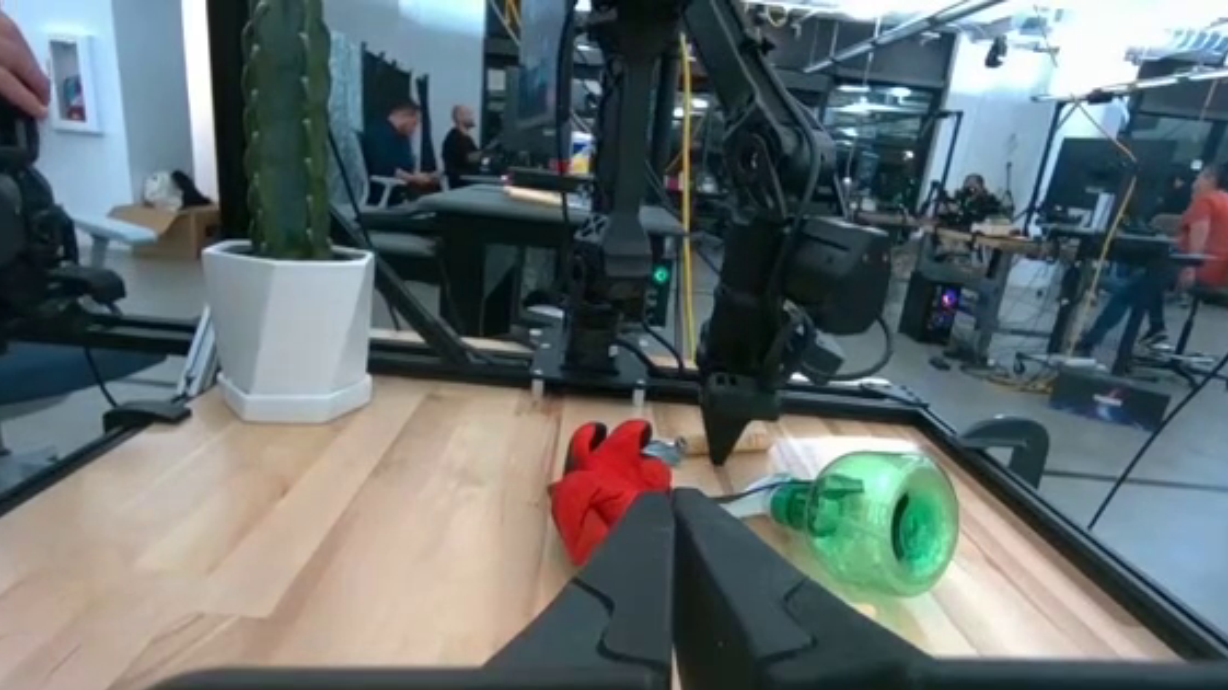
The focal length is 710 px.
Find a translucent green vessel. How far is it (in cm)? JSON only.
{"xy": [874, 513], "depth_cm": 42.0}
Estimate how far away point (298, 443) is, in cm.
57.6
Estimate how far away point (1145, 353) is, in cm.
443.9
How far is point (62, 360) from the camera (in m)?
1.606
